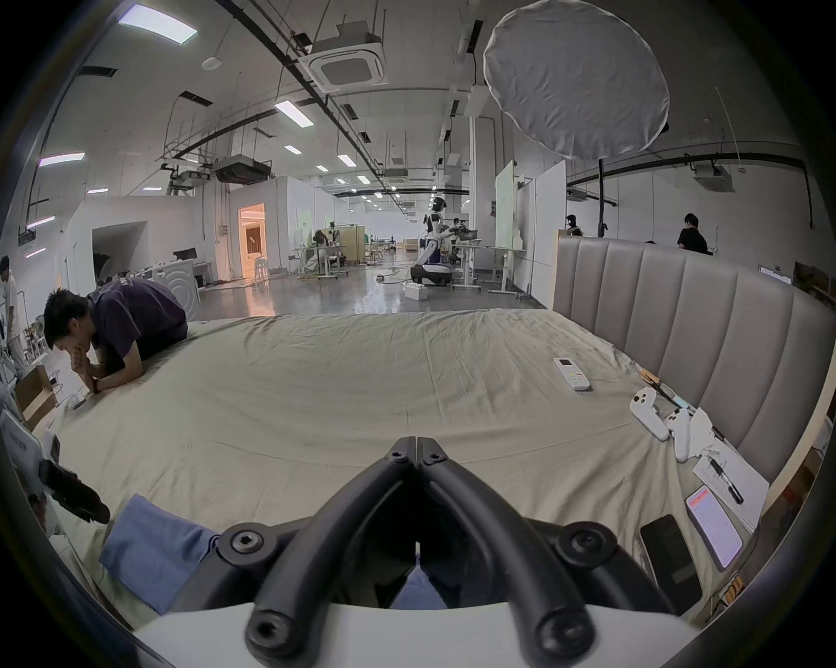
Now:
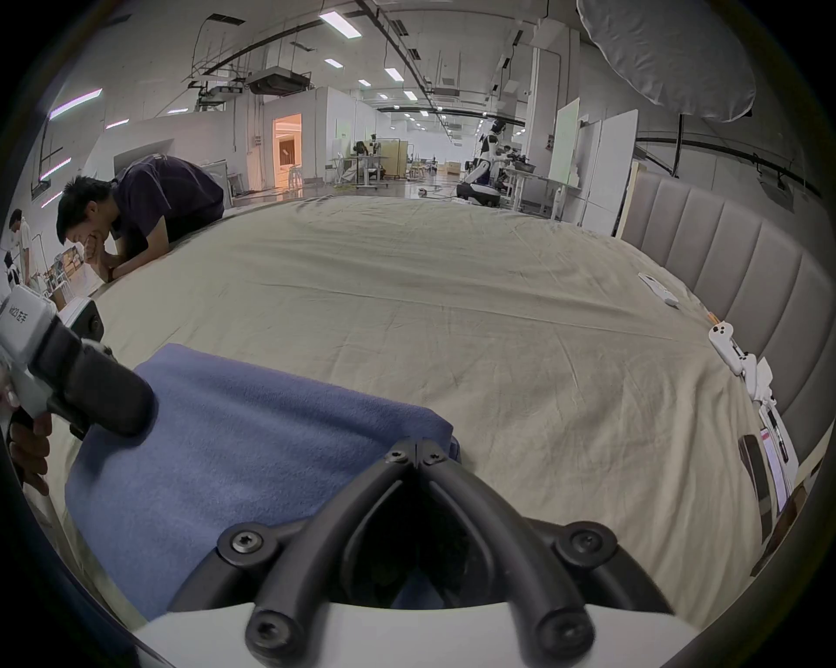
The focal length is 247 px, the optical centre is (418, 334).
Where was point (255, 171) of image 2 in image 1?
[223, 260]
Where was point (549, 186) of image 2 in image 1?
[497, 253]
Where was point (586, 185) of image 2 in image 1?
[530, 246]
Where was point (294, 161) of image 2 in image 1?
[260, 250]
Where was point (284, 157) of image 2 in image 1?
[251, 245]
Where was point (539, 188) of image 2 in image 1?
[488, 255]
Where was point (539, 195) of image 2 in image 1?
[490, 262]
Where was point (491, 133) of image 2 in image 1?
[433, 212]
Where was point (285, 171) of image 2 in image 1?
[252, 260]
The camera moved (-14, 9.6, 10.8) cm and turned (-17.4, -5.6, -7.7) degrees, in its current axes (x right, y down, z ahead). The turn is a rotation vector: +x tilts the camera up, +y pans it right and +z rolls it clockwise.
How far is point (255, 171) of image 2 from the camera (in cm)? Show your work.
Same point in image 1: (223, 260)
Lens distortion: too large to triangulate
Depth ≈ 492.6 cm
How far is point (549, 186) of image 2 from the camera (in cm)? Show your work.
Same point in image 1: (497, 253)
Lens distortion: too large to triangulate
Depth ≈ 350.3 cm
